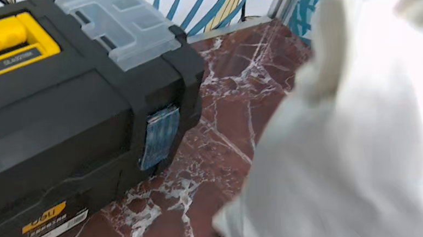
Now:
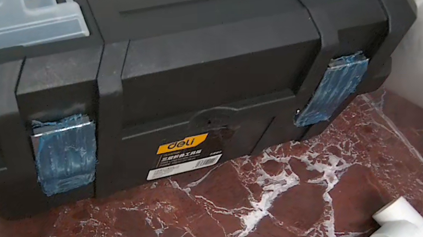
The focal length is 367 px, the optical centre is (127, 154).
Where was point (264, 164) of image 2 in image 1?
[129, 204]
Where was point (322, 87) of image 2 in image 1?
[150, 138]
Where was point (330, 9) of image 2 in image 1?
[134, 81]
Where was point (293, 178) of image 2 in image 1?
[156, 210]
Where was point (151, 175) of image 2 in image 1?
out of view
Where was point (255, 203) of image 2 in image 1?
out of view
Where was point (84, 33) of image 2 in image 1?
out of view
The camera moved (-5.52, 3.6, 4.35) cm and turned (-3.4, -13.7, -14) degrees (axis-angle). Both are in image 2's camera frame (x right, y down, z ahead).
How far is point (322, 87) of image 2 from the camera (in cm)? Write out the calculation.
Same point in image 1: (150, 138)
Lens distortion: small
With the camera's turn undone = (150, 138) rotated by (3.4, 13.7, 14) degrees = (247, 132)
Parallax in x = 247 - 322 = -75 px
Pixels from centre = 247 - 127 = 120 px
Depth = (focal length * move right - pixels from centre * move ahead) / parallax = (367 * (-5.52) - 120 * 4.35) / (-75) = (-2025.84 - 522) / (-75) = -2547.84 / (-75) = 34.0 cm
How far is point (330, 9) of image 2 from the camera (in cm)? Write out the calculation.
Same point in image 1: (134, 81)
Lens distortion: small, but non-square pixels can throw off triangulation
Depth: about 29.5 cm
